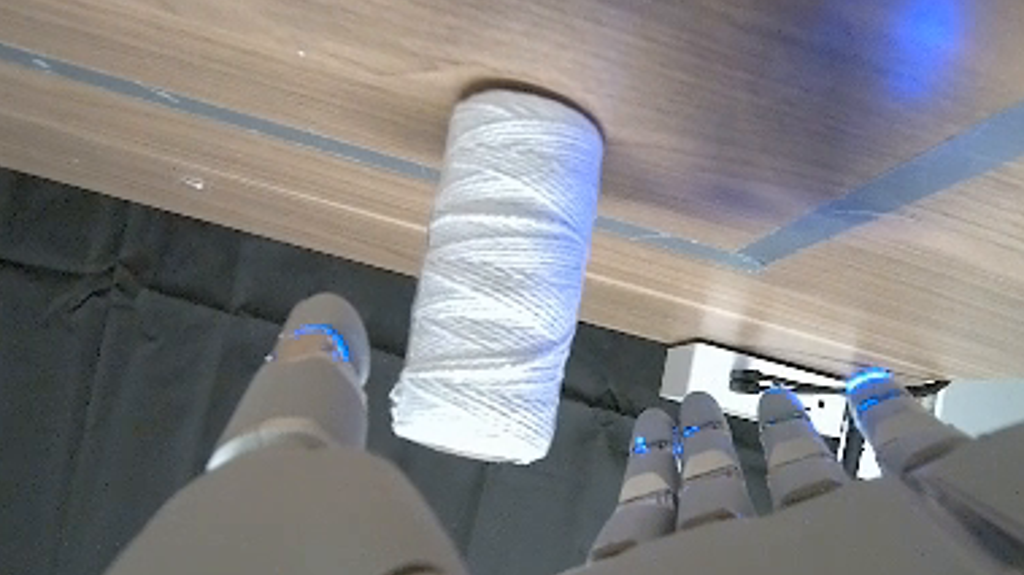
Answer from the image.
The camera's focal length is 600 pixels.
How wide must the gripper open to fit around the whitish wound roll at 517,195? 4.6 cm
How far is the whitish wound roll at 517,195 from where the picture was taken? 16.9 cm
